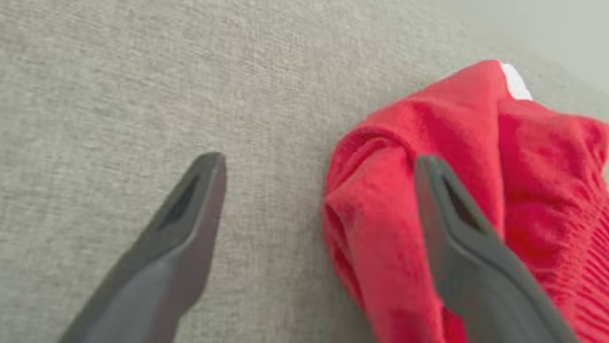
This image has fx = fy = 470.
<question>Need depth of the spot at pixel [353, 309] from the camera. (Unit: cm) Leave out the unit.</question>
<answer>14.9</answer>
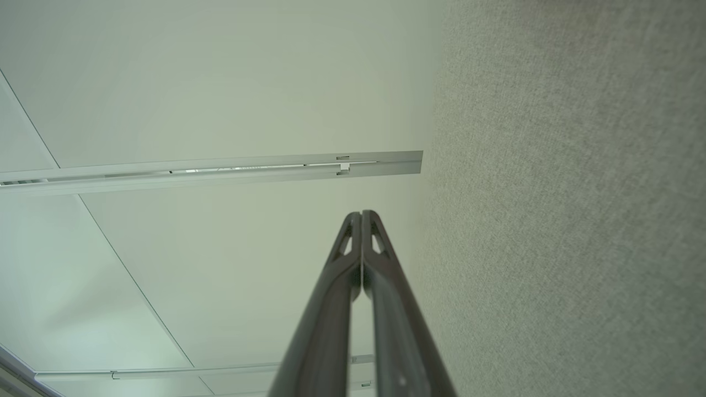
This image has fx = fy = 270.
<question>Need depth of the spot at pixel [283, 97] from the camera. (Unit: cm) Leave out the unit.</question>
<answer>65.1</answer>
